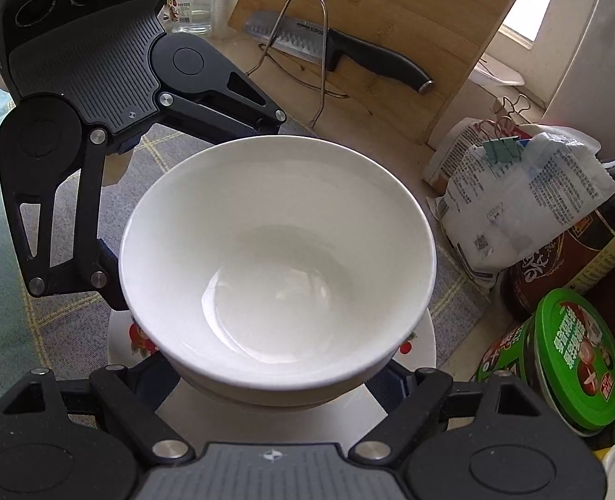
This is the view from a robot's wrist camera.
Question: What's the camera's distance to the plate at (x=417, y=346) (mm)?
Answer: Roughly 191 millimetres.

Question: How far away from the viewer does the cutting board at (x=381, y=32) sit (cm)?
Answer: Roughly 29.0 centimetres.

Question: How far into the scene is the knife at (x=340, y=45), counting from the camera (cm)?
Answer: Roughly 30.6 centimetres.

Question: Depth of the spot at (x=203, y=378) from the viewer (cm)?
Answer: Roughly 7.9 centimetres.

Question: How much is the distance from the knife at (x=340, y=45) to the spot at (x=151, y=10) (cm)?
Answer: Roughly 22.6 centimetres.

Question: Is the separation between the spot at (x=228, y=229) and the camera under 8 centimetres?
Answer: No.

